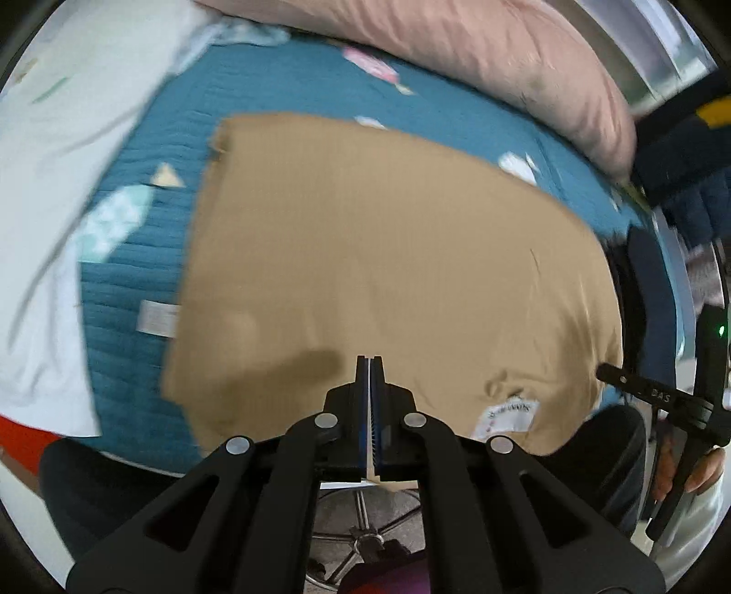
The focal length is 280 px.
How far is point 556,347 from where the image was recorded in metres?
0.209

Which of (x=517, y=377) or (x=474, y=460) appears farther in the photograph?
(x=517, y=377)

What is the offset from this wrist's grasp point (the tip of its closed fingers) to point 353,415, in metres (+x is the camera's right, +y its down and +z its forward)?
(-0.003, 0.002, -0.047)

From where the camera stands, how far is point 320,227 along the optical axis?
0.567ft

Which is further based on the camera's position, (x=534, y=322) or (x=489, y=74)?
(x=489, y=74)

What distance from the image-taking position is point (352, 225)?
0.179m

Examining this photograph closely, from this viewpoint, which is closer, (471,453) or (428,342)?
(471,453)

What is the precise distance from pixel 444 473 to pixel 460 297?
0.486 feet

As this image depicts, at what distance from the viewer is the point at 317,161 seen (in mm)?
181

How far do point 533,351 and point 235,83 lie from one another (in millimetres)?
429

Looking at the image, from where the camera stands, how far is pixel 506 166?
0.336m

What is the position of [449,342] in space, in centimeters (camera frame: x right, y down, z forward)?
(5.7, 3.0, 18.0)

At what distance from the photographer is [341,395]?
0.093 metres

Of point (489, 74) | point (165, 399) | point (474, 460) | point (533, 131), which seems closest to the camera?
point (474, 460)

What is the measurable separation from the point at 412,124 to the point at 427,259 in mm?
220

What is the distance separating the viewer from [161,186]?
0.187 metres

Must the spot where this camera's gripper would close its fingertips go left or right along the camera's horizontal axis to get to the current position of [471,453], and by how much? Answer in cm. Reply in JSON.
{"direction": "right", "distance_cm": 3.1}

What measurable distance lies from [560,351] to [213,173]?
328 millimetres

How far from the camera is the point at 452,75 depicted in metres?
0.344

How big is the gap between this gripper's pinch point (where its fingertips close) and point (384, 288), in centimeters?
6.2

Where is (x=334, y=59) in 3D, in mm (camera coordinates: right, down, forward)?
(-45, -349, 301)

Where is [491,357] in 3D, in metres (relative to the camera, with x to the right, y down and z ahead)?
(0.092, 0.044, 0.186)

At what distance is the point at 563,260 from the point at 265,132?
0.297 m

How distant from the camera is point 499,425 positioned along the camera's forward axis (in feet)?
0.581

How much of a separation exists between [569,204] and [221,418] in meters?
0.539

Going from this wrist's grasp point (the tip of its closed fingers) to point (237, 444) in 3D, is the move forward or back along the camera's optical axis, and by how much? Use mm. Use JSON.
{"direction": "back", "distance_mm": 66}

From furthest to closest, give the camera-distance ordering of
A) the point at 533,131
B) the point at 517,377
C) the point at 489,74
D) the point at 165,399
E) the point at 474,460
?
the point at 533,131
the point at 489,74
the point at 517,377
the point at 165,399
the point at 474,460
